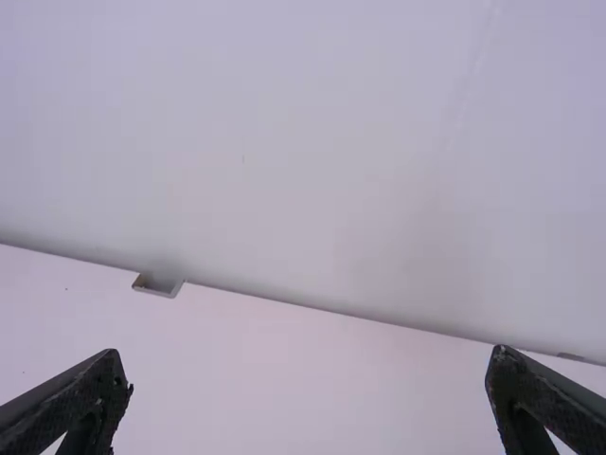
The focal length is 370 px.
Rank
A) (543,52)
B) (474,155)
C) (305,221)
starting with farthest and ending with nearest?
1. (305,221)
2. (474,155)
3. (543,52)

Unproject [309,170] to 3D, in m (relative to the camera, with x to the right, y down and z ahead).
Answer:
(0.005, -0.068, 0.408)

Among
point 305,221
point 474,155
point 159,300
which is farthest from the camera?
point 159,300

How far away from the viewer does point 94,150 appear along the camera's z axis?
1.456ft

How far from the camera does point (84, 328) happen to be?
0.452 metres

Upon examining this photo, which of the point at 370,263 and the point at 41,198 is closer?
the point at 370,263

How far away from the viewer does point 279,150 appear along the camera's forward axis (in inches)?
15.76

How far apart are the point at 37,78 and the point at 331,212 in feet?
1.169

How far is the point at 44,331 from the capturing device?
17.48 inches

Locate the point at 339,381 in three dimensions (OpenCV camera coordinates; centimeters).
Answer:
(4.1, 17.4, 43.2)

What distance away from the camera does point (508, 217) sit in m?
0.399

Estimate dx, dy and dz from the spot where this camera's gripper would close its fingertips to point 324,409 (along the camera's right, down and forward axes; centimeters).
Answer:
(2.1, 15.9, 31.0)

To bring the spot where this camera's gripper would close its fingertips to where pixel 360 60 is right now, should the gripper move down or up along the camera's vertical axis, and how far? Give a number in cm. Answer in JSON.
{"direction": "up", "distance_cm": 19.0}

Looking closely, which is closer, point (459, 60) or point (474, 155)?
point (459, 60)

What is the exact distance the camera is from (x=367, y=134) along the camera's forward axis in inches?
14.66

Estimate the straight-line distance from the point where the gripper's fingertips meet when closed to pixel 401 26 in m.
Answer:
0.314

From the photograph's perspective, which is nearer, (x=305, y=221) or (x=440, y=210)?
(x=440, y=210)

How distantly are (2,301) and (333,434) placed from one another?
442mm

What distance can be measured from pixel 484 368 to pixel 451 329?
6.8cm

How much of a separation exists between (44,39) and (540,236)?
0.563 meters

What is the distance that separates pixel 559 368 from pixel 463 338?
0.400 ft

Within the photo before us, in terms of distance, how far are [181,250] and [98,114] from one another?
0.200m

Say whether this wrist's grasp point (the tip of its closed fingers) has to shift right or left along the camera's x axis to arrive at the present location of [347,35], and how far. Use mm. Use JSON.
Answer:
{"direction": "right", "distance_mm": 38}

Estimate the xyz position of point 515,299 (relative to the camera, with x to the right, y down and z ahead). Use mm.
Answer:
(266, 84, 464)

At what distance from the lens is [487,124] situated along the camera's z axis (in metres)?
0.347

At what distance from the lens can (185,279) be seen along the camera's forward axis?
1.817ft

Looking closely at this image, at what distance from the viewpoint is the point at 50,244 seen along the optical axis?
1.845 ft
